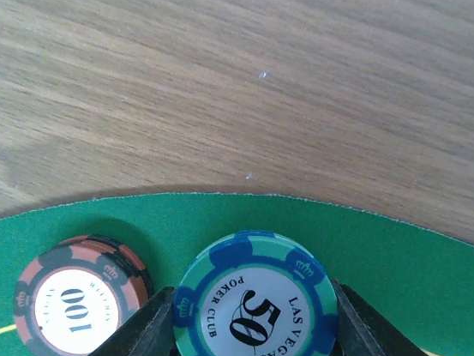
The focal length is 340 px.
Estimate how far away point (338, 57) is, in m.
0.098
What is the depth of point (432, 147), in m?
0.097
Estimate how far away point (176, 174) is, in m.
0.105
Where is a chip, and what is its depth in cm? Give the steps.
Pixel: (256, 304)
Edge pixels: (173, 311), (336, 311)
Span in the image = 336 - 173 = 163 px
Physical span: about 3.8 cm
Distance = focal length * physical span / span in the image = 340 * 3.8 / 163 = 7.9 cm
